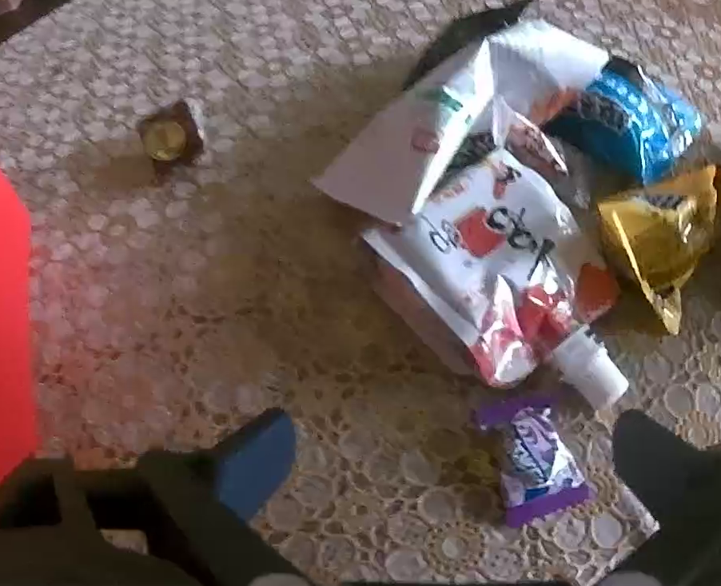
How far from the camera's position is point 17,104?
35.7 cm

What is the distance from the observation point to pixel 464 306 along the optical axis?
0.643 feet

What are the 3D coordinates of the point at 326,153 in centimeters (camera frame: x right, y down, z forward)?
(-1.8, -6.8, 28.7)

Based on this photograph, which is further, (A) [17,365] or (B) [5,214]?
(B) [5,214]

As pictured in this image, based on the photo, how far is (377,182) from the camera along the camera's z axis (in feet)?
0.736

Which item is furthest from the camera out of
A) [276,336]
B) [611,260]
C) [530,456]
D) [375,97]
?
[375,97]

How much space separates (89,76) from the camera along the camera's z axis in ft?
1.174

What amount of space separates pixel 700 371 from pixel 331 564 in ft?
0.506

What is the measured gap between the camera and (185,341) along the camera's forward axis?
23.7 cm

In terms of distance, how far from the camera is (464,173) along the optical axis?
8.68 inches

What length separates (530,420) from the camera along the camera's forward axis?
0.623 feet

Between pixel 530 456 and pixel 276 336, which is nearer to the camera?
pixel 530 456

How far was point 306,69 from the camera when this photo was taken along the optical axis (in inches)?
12.91

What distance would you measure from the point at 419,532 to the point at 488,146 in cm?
14.9

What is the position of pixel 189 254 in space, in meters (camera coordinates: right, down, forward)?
(-0.077, -0.017, 0.262)

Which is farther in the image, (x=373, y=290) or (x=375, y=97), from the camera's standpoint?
(x=375, y=97)

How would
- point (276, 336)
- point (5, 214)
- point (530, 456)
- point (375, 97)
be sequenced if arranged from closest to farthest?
1. point (530, 456)
2. point (276, 336)
3. point (5, 214)
4. point (375, 97)

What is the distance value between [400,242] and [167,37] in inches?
10.66

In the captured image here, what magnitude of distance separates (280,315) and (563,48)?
16.2cm

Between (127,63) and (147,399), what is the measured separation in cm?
24.7

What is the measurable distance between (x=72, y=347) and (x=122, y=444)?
0.183 ft

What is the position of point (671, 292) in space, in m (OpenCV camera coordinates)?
(0.118, 0.000, 0.205)

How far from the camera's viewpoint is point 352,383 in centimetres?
21.9
